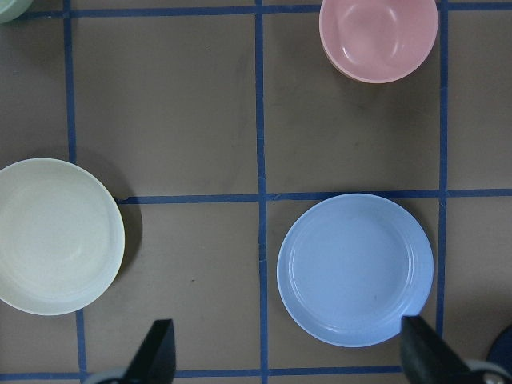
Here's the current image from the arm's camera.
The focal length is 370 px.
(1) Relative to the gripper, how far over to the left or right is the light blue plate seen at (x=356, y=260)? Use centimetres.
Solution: right by 11.8
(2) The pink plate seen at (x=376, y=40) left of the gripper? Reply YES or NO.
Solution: NO
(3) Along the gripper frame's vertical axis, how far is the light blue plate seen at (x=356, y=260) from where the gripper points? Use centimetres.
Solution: down by 6.3
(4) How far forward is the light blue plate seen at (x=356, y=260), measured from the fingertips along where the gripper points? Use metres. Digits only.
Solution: 0.327
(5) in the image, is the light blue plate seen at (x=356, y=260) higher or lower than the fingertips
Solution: higher
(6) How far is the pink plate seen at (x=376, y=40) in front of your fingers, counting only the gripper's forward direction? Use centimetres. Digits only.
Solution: 33.2
